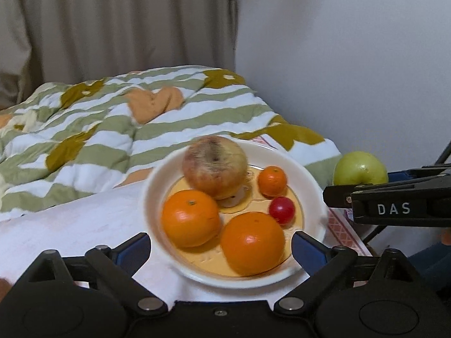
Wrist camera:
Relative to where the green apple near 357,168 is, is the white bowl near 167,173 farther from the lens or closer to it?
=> farther
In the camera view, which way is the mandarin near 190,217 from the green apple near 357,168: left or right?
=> left
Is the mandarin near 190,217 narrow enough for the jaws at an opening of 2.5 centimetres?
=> no
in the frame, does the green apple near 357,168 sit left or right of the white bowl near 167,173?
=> right
